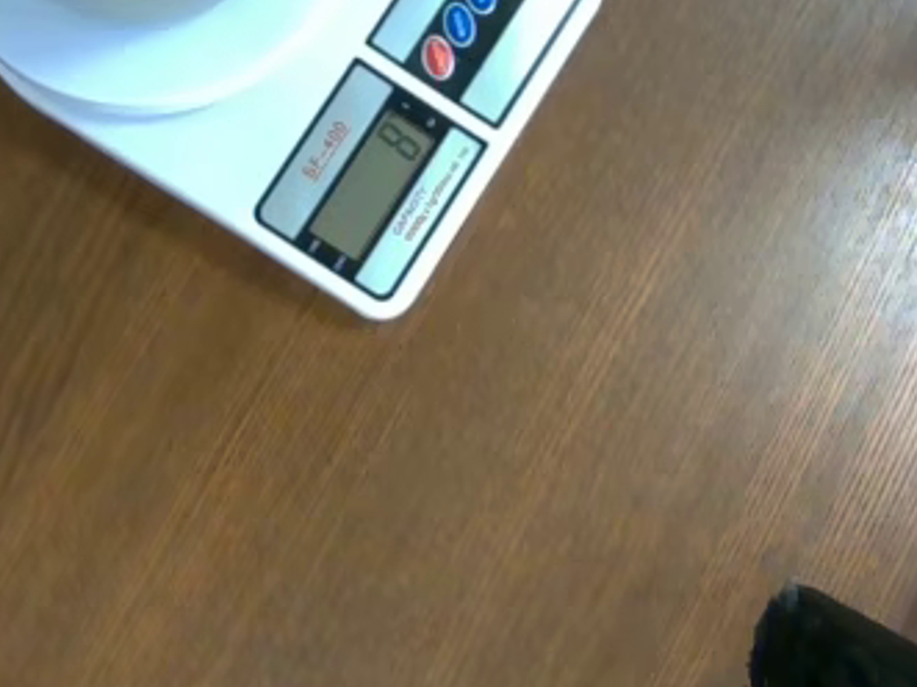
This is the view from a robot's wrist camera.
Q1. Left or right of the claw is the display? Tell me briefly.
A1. It's right for the display.

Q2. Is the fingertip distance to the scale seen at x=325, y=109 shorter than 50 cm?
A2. yes

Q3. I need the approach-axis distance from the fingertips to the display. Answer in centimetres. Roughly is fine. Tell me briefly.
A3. About 24 cm along the axis.

